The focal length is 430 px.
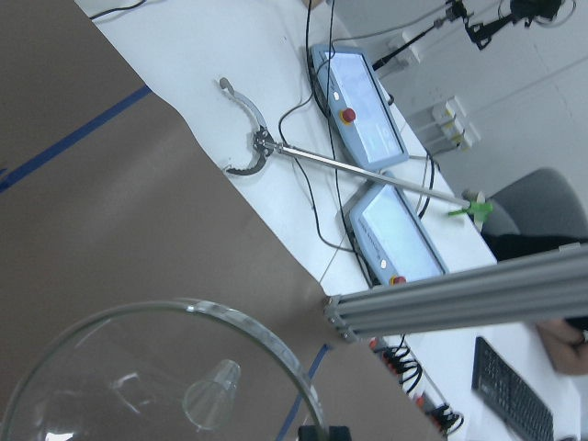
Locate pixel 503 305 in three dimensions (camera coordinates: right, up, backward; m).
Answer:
(0.197, -0.079, -0.402)

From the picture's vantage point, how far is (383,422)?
0.610 metres

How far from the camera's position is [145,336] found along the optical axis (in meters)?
0.237

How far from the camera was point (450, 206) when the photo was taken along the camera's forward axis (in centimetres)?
107.6

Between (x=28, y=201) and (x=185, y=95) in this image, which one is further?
(x=185, y=95)

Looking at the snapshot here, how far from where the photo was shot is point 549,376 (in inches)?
47.54

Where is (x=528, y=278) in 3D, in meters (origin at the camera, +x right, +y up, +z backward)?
(0.208, -0.050, -0.378)

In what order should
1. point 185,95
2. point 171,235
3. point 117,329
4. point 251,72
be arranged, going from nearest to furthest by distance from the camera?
point 117,329
point 171,235
point 185,95
point 251,72

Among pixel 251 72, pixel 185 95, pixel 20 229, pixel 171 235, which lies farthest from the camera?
pixel 251 72

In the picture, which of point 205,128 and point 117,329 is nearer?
point 117,329

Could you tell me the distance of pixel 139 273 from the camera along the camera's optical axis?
404mm

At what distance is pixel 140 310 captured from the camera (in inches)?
8.84

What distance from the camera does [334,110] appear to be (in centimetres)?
87.8

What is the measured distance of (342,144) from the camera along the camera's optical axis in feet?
2.939

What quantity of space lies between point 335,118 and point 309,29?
212mm

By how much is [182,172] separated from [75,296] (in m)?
0.175

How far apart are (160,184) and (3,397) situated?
0.230 metres

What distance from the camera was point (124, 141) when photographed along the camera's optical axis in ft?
1.410

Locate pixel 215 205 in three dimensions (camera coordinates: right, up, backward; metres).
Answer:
(-0.091, 0.020, -0.496)

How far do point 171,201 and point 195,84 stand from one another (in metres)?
0.292

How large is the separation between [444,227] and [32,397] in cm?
96.2

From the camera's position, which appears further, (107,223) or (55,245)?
(107,223)

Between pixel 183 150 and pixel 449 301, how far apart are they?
333 millimetres
